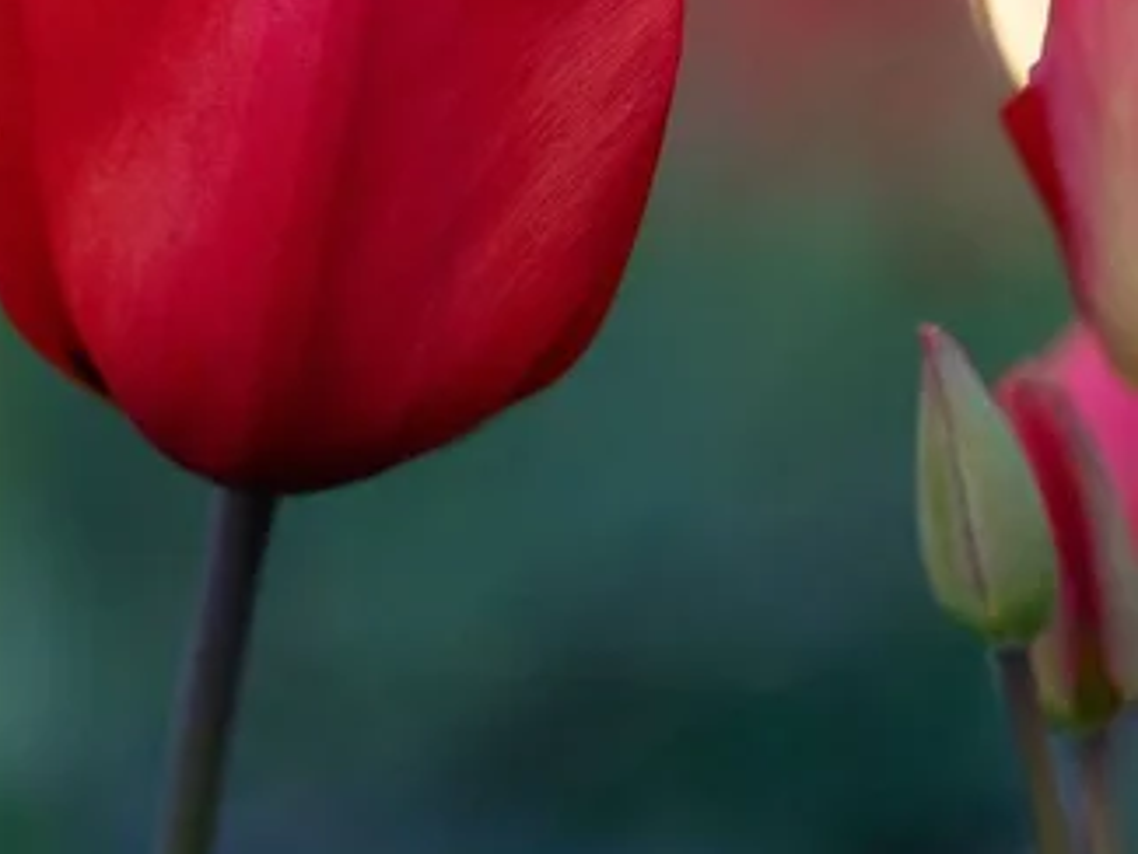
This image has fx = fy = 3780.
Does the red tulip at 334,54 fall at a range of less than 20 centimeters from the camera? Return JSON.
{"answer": false}
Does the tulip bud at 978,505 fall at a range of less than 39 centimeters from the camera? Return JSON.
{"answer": true}
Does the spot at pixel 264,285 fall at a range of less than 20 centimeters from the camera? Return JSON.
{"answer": false}
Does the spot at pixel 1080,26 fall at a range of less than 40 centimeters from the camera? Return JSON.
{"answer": true}
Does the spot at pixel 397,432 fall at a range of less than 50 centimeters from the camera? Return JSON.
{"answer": true}
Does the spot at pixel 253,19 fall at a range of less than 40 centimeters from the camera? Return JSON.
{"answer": true}
